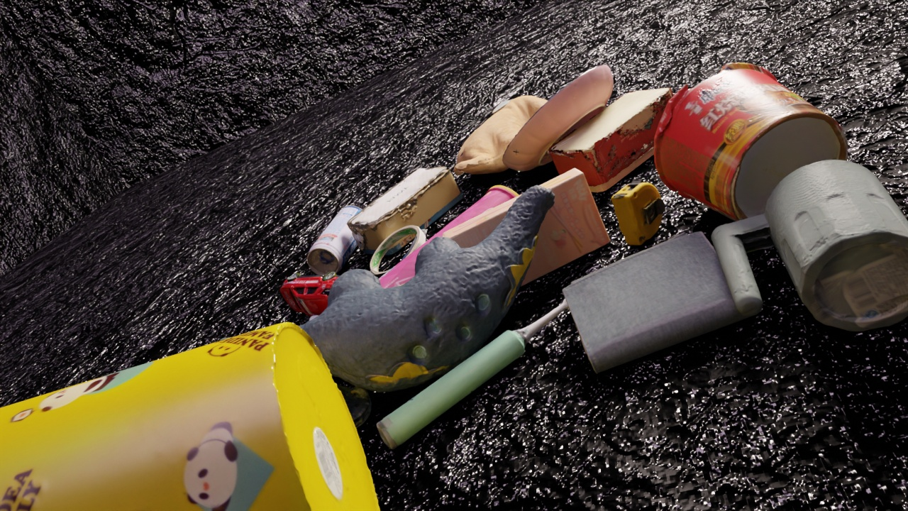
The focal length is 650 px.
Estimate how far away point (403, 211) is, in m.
0.95
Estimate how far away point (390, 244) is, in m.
0.86
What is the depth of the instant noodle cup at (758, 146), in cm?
58.6
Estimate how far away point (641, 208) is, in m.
0.64
